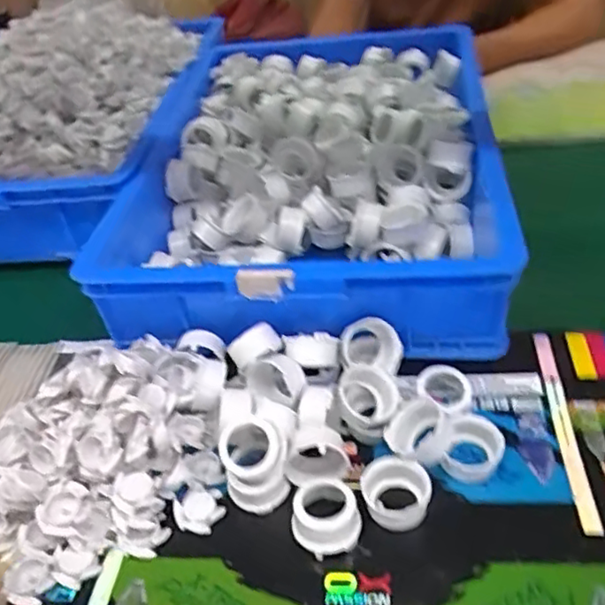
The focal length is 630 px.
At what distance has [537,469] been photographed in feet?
1.691

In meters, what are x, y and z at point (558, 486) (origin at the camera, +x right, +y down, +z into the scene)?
(0.204, 0.147, 0.499)

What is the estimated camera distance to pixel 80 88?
0.915 meters

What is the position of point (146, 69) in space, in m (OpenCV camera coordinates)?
(-0.234, -0.349, 0.936)

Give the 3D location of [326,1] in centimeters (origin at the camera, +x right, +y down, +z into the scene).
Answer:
(5.6, -69.7, 144.9)

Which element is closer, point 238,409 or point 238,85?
point 238,409

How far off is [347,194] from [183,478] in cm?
37.1

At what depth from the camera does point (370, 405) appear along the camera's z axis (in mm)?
580

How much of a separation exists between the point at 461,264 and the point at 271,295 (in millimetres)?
169

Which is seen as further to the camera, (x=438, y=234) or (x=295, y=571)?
(x=438, y=234)

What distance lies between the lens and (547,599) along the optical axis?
0.440 m

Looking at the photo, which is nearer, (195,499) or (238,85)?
(195,499)

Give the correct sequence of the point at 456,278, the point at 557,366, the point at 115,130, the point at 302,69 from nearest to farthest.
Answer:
the point at 456,278
the point at 557,366
the point at 115,130
the point at 302,69

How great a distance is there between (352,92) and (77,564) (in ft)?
2.358

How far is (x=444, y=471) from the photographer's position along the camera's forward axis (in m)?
0.518

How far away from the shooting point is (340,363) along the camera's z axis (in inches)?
23.33

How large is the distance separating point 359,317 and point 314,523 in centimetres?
19.1

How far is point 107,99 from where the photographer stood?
0.914 m

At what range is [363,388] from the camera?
0.576 meters

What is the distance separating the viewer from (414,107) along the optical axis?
2.700 ft

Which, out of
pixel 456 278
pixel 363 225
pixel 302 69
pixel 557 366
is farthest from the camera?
pixel 302 69

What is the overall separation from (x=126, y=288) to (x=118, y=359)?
73 mm

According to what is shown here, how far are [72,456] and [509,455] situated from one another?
371 millimetres
